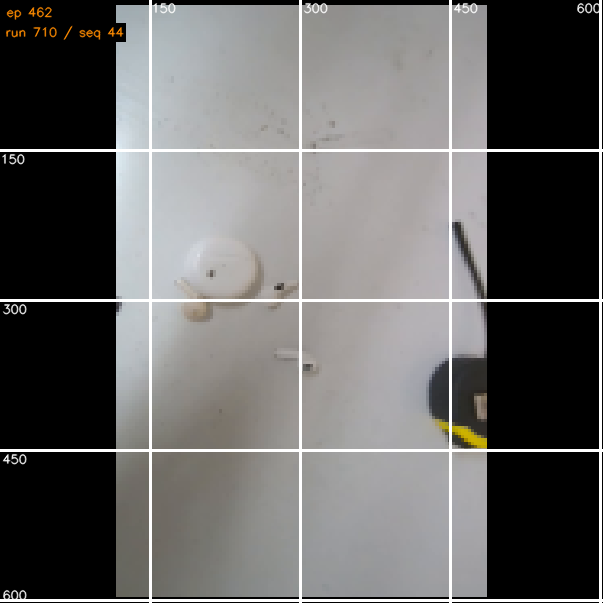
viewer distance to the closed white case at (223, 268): 22.3 centimetres
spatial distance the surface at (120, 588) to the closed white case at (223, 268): 21.3 centimetres
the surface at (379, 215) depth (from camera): 29.1 centimetres
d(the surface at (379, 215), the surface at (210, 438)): 22.7 centimetres
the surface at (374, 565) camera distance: 26.9 centimetres
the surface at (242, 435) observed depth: 24.1 centimetres
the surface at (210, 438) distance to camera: 23.4 centimetres
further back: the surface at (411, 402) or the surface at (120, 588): the surface at (411, 402)
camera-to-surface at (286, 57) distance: 27.1 centimetres
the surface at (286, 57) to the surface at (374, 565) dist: 43.4 centimetres
